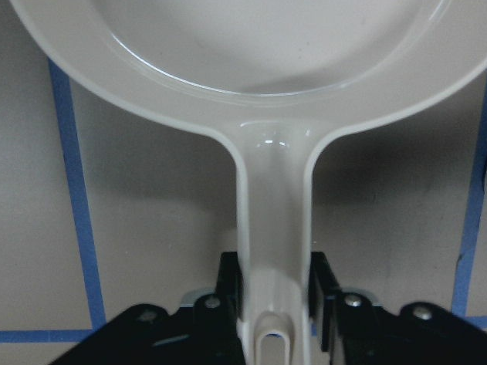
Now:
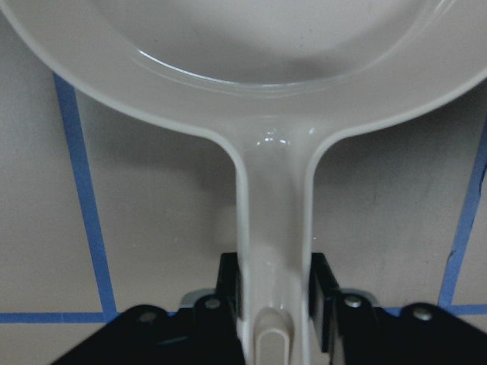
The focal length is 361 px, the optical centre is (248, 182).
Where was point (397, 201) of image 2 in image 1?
[398, 201]
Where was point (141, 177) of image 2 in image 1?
[135, 178]
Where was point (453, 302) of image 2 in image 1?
[467, 313]
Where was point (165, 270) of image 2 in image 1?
[159, 280]
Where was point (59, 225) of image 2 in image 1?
[50, 232]
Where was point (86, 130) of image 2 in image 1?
[80, 130]
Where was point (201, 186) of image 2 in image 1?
[195, 187]
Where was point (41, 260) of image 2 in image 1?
[30, 270]
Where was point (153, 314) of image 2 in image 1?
on the gripper
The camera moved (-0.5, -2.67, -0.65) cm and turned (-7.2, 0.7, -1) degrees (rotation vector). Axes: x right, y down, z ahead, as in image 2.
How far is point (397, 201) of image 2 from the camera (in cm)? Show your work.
In image 1: (398, 201)
Lens distortion: small
Corrected for the turn = (398, 201) rotated by (7.2, -0.7, 1) degrees = (393, 158)
Shift in y = 158 - 201 = -43 px
Pixels from centre = 158 - 182 = -24 px
Depth = (focal length * move down - pixels from centre * move ahead) / shift = (361 * (-2.67) - (-24) * (-0.65)) / (-43) = (-963.87 - 15.6) / (-43) = -979.47 / (-43) = 22.8 cm
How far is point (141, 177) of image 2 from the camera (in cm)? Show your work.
In image 1: (135, 178)
Lens distortion: small
Corrected for the turn = (135, 178) rotated by (7.2, -0.7, 1) degrees = (129, 130)
Shift in y = 130 - 177 = -47 px
Pixels from centre = 130 - 182 = -52 px
Depth = (focal length * move down - pixels from centre * move ahead) / shift = (361 * (-2.67) - (-52) * (-0.65)) / (-47) = (-963.87 - 33.8) / (-47) = -997.67 / (-47) = 21.2 cm
